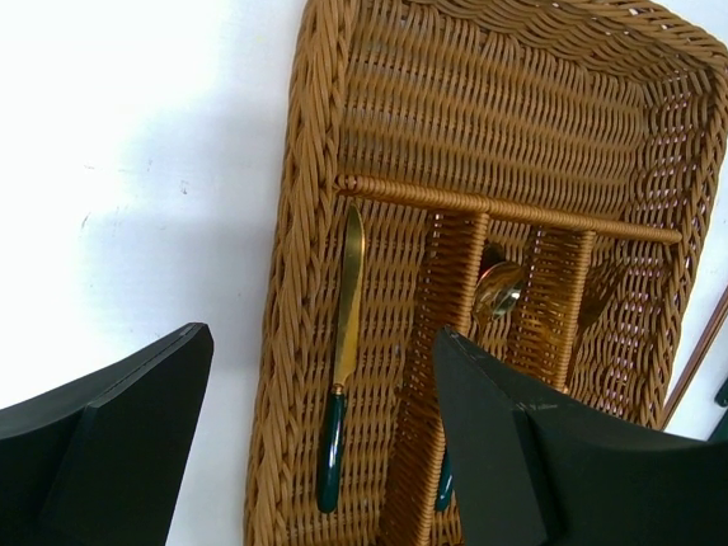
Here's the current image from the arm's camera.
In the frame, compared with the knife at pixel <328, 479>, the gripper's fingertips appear higher.
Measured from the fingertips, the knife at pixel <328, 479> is 19.4 cm away.
